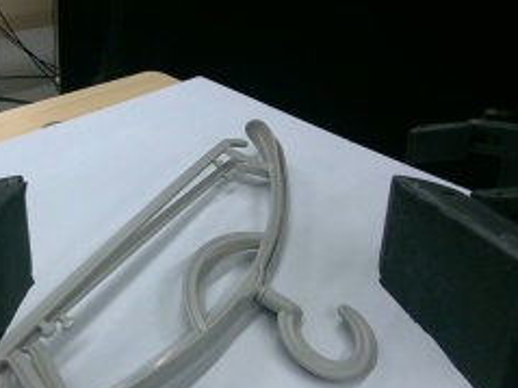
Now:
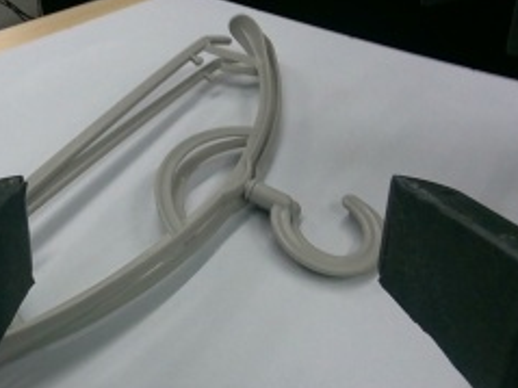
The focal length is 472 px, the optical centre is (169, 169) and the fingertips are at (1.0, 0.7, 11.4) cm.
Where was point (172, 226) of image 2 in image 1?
[196, 323]
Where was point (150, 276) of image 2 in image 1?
[176, 368]
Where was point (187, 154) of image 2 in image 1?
[209, 254]
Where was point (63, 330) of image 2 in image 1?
out of view
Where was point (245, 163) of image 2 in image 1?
[258, 268]
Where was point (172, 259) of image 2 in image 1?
[194, 353]
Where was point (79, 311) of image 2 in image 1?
out of view
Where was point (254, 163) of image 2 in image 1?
[265, 267]
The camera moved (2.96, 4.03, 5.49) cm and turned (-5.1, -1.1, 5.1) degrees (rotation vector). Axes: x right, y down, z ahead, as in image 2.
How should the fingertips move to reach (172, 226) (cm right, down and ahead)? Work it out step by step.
Same point in image 1: (196, 323)
Lens distortion: small
Without the rotation = (196, 323) rotated by (5.1, 1.1, -5.1) degrees = (216, 275)
Disparity in y = 275 - 226 = 49 px
Pixels from centre = 275 - 169 = 106 px
Depth = (focal length × move down - pixels from centre × move ahead) / disparity = (472 × 4.03 - 106 × 5.49) / 49 = (1902.16 - 581.94) / 49 = 1320.22 / 49 = 26.9 cm
Right of the camera = (x - centre x) × depth / focal length = (172 - 169) × 26.9 / 472 = 0.2 cm
Down from the camera = (y - centre y) × depth / focal length = (226 - 169) × 26.9 / 472 = 3.2 cm
From the fingertips = (right, down, depth) - fingertips = (0.2, 3.2, 26.9) - (1.0, 0.7, 11.4) = (-0.8, 2.5, 15.5) cm
Between the fingers? no
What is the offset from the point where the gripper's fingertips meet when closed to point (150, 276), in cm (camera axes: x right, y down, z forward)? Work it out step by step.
Same point in image 1: (176, 368)
Lens distortion: small
Without the rotation = (176, 368) rotated by (5.1, 1.1, -5.1) degrees = (200, 319)
Disparity in x = 200 - 150 = 50 px
Pixels from centre = 200 - 169 = 31 px
Depth = (focal length × move right - pixels from centre × move ahead) / disparity = (472 × 2.96 - 31 × 5.49) / 50 = (1397.12 - 170.19) / 50 = 1226.93 / 50 = 24.5 cm
Right of the camera = (x - centre x) × depth / focal length = (150 - 169) × 24.5 / 472 = -1.0 cm
Down from the camera = (y - centre y) × depth / focal length = (276 - 169) × 24.5 / 472 = 5.6 cm
From the fingertips = (right, down, depth) - fingertips = (-1.0, 5.6, 24.5) - (1.0, 0.7, 11.4) = (-2.0, 4.9, 13.1) cm
Between the fingers? no
